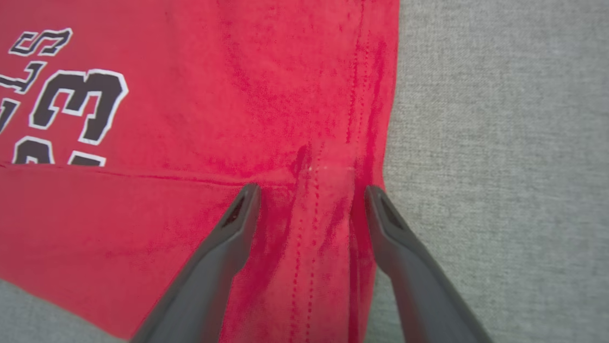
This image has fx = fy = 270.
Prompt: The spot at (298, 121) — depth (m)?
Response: Maybe 0.122 metres.

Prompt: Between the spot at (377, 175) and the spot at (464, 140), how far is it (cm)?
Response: Approximately 3.8 centimetres.

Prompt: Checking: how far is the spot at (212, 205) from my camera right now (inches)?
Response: It's roughly 4.7 inches from the lens.

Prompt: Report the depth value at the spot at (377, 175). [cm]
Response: The camera is 10.9 centimetres from the spot at (377, 175).

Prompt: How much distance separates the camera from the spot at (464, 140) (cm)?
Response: 10.9 centimetres.

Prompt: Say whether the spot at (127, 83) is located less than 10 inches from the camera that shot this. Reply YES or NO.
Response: YES

